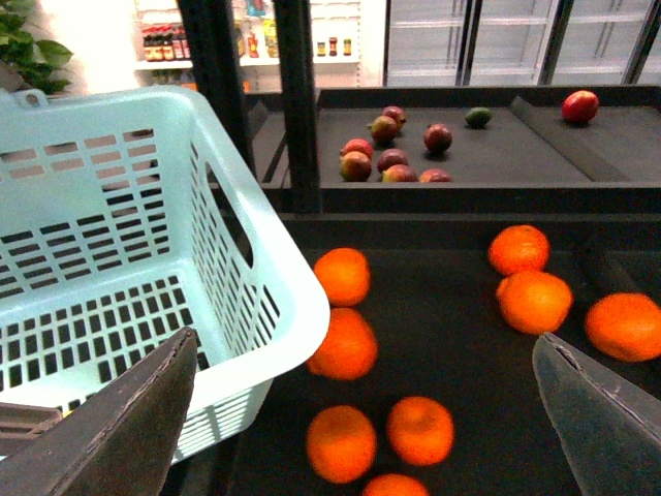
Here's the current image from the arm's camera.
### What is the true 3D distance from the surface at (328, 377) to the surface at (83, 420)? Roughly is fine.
about 44 centimetres

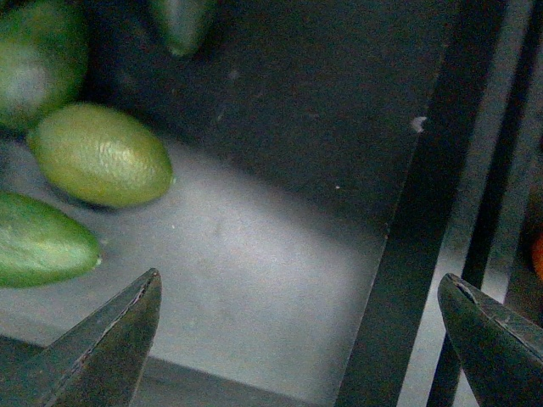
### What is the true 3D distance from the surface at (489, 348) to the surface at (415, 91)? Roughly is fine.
about 31 centimetres

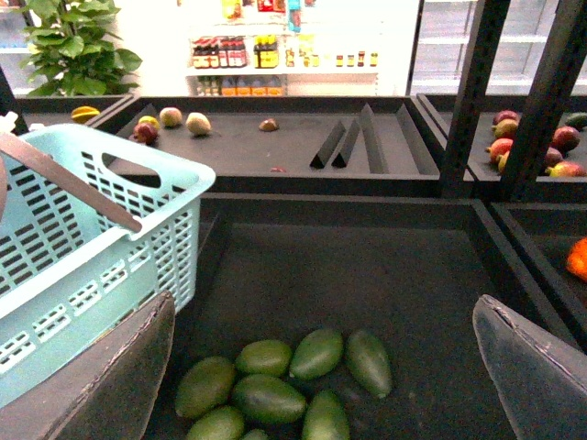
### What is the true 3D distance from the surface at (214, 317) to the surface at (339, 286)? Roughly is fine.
about 23 centimetres

